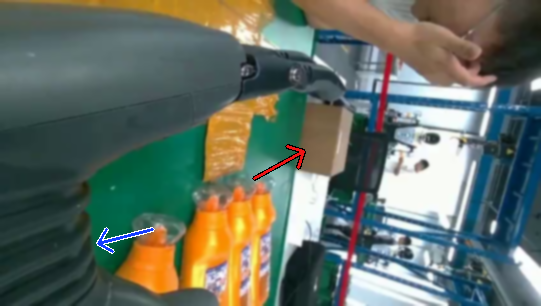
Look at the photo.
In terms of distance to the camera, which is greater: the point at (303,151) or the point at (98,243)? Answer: The point at (303,151).
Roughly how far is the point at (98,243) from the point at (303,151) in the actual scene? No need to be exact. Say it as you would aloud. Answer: Twenty-five inches.
